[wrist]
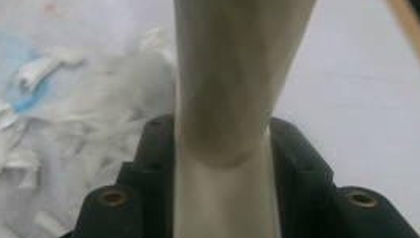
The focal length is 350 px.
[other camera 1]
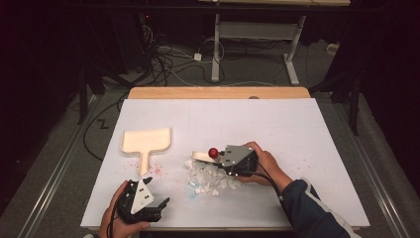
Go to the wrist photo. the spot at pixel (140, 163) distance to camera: 8 cm
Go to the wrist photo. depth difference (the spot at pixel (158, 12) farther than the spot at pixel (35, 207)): 9 cm
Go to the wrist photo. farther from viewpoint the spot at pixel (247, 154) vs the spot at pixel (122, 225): The spot at pixel (247, 154)
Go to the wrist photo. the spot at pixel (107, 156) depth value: 16 cm
